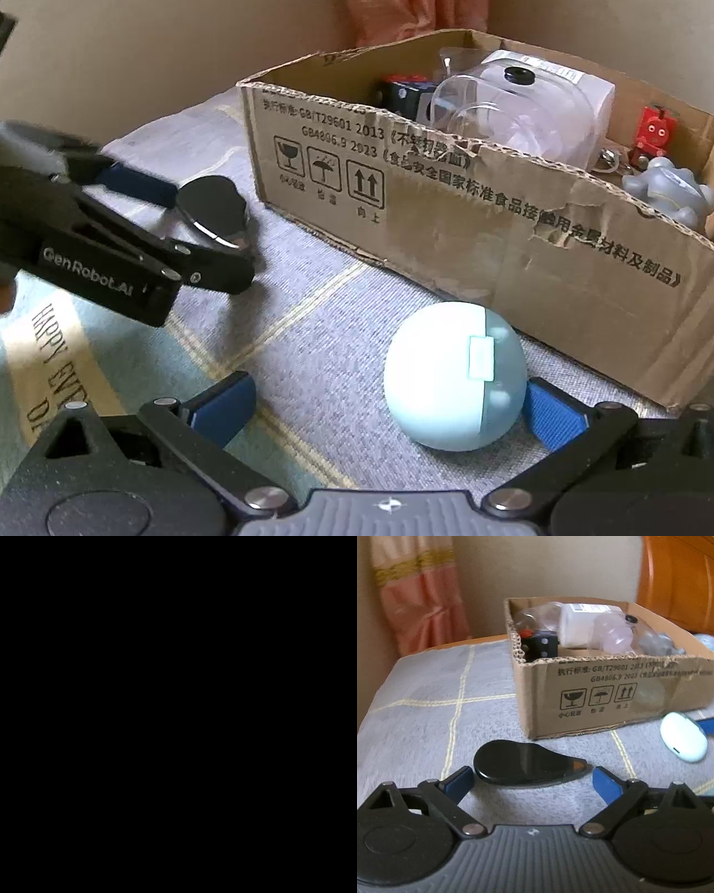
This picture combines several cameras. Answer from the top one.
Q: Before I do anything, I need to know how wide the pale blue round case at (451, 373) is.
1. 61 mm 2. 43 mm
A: 2.
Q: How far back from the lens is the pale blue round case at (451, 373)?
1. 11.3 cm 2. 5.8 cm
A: 1.
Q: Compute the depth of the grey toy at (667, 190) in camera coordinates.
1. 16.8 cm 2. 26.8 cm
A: 1.
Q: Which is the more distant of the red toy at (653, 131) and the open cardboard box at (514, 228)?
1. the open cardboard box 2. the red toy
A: 2.
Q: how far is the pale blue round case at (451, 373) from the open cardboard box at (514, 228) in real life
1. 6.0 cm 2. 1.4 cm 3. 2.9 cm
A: 1.
